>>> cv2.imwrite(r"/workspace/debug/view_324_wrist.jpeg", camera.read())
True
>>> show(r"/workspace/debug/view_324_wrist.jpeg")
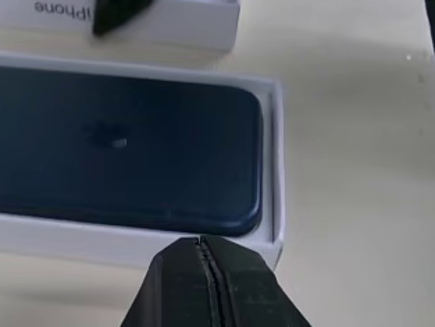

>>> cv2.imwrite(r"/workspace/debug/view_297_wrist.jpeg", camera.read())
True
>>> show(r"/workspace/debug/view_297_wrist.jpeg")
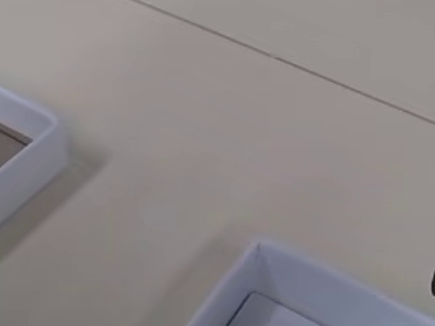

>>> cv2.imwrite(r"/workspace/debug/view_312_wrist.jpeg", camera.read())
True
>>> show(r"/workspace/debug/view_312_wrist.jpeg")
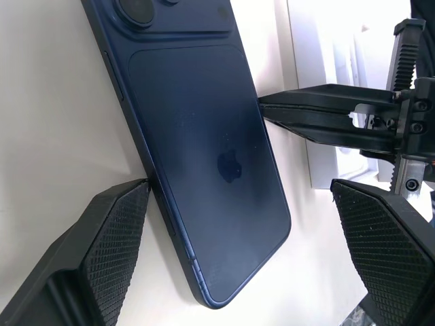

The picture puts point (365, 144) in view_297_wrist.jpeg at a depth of 22.7cm.
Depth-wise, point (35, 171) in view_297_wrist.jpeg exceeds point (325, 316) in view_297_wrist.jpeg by 2.8cm.
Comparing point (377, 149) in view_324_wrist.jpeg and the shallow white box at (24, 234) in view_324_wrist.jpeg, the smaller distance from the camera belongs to the shallow white box at (24, 234) in view_324_wrist.jpeg.
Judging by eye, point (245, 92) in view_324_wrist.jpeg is 21.8cm from the camera.
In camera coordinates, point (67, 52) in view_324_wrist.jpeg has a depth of 25.8cm.
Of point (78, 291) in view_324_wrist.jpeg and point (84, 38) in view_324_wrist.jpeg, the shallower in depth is point (78, 291) in view_324_wrist.jpeg.
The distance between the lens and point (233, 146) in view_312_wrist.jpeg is 12.2cm.
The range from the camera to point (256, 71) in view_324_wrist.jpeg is 26.5cm.
